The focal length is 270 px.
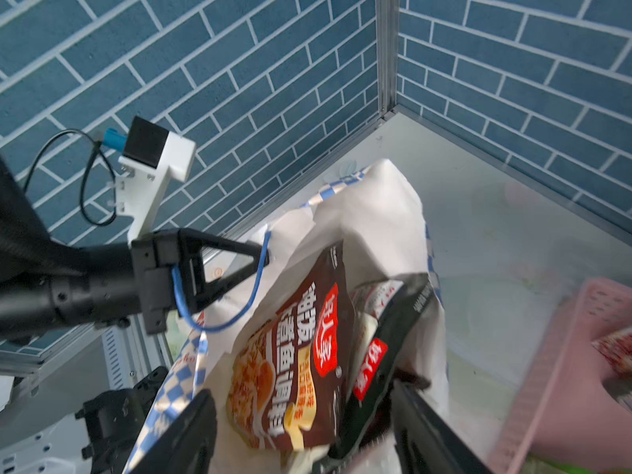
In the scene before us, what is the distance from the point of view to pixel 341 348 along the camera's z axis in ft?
0.79

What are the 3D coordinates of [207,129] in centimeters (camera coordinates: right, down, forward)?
(-20.2, -18.4, 48.1)

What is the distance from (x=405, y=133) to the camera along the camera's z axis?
0.65 metres

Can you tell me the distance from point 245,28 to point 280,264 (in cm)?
38.6

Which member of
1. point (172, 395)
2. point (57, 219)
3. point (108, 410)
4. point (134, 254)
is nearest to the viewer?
point (134, 254)

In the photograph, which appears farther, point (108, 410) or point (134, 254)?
point (108, 410)

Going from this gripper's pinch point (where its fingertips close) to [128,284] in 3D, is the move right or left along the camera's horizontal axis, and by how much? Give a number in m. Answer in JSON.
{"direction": "left", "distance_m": 0.130}

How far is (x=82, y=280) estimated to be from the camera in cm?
17.4

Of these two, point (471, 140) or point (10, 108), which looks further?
point (471, 140)

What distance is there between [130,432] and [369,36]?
751 mm

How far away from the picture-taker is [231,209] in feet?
2.05

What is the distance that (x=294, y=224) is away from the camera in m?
0.24

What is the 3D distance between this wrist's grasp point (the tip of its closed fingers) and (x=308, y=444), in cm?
18.7

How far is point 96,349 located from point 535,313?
81.6 cm

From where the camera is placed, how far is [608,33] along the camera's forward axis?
344mm

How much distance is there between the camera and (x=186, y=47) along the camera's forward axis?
38.7 centimetres

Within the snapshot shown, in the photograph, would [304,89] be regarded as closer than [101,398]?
No

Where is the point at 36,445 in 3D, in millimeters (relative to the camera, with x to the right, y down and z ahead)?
(-307, 213, 263)

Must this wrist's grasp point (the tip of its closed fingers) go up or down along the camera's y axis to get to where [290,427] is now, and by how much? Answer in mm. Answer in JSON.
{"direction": "down", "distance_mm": 124}

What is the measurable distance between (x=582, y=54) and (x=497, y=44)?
10.8cm

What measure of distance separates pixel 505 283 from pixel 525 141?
237mm

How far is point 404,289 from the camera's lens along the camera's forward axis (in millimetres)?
229

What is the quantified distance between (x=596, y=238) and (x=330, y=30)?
1.828 feet

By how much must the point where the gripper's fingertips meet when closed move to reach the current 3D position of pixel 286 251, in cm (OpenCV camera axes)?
(-2.1, -4.1, 14.8)

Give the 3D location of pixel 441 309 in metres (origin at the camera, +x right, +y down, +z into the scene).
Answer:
(0.096, 0.053, 0.214)

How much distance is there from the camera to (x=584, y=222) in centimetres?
47.4

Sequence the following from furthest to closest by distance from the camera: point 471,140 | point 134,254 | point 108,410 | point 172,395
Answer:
point 471,140 → point 108,410 → point 172,395 → point 134,254
